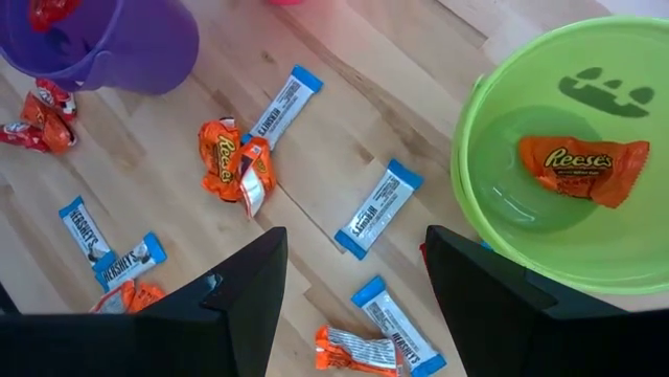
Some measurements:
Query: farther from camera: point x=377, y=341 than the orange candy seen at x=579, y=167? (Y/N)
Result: Y
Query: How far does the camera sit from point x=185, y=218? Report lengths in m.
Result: 0.371 metres
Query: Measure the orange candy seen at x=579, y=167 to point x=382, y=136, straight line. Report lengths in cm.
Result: 15.9 centimetres
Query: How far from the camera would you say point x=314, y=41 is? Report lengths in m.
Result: 0.339 metres
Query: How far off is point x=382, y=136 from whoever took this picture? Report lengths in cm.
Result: 31.9 centimetres
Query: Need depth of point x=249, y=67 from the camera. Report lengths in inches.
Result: 14.0 inches
